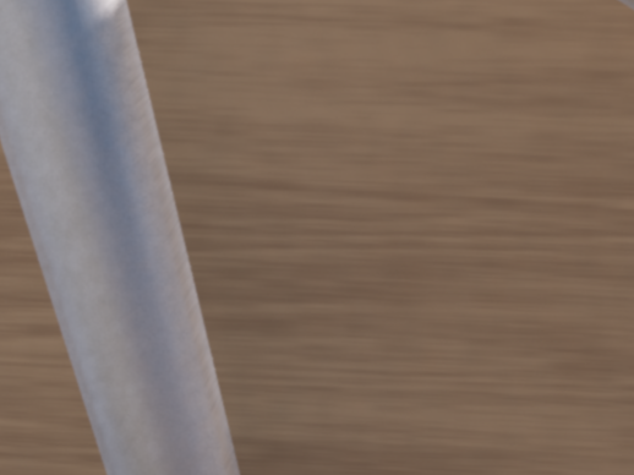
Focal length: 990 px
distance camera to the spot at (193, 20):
39.9 centimeters.
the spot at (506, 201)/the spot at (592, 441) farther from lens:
The spot at (592, 441).
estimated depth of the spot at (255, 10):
39.5 centimeters.
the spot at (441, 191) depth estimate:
42.9 centimeters.
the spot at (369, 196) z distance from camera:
43.3 centimeters.
